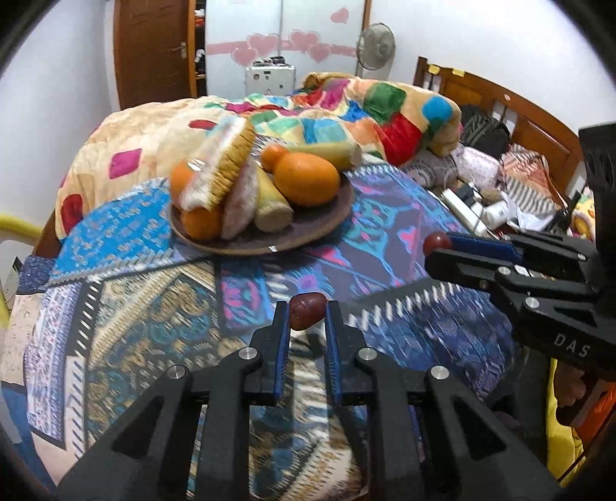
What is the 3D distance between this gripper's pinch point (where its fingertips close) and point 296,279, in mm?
52

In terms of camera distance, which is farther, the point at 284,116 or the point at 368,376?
the point at 284,116

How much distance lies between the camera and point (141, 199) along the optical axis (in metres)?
0.251

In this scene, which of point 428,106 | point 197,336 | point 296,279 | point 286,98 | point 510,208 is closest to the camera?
point 197,336

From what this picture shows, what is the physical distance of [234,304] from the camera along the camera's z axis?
0.532 feet

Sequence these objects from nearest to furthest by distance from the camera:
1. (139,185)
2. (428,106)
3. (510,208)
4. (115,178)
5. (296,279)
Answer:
(296,279)
(139,185)
(115,178)
(428,106)
(510,208)

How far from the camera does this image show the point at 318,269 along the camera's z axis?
0.189 m

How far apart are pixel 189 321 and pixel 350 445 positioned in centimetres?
13.2

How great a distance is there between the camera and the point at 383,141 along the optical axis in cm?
56.9

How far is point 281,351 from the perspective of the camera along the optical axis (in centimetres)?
8.2

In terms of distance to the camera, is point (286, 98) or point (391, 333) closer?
point (391, 333)

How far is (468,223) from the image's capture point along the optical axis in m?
0.547

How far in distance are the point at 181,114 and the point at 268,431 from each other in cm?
85.9

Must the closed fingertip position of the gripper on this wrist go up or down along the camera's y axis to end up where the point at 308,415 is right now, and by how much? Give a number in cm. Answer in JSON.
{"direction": "down", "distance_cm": 5.8}

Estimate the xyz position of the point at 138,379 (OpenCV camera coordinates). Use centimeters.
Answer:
(-11.4, 8.7, 11.0)

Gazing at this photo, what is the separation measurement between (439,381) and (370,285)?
12.1 cm

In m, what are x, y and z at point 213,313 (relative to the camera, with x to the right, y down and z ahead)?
(-0.068, 0.046, 0.155)

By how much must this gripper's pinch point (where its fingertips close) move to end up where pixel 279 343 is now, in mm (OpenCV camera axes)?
(-11, 2, -44)

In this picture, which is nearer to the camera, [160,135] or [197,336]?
[197,336]

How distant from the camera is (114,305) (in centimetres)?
14.8

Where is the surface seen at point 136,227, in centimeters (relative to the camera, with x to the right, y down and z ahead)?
(-19.7, -2.4, 21.8)

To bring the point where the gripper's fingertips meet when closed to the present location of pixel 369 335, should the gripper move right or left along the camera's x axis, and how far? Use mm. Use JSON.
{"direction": "right", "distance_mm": 41}

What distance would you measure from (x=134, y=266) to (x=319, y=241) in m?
0.179

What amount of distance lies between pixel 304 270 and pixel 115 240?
0.217m

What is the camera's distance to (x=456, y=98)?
1017mm

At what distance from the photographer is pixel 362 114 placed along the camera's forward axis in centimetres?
63.9

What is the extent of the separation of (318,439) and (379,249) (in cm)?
16.3
